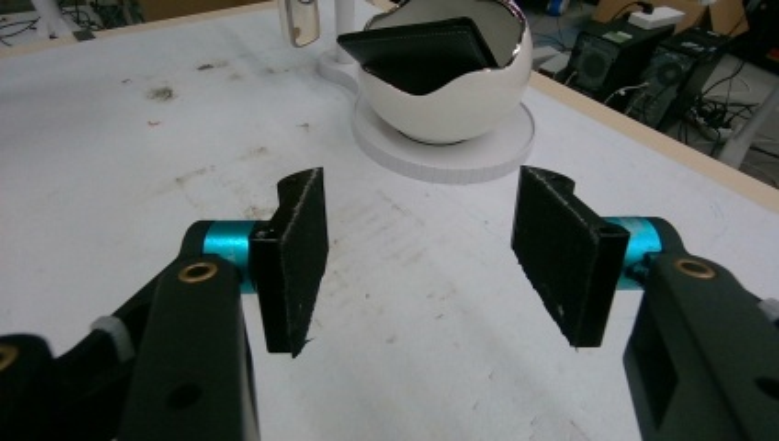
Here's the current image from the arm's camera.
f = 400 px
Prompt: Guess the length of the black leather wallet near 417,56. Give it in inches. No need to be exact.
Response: 4

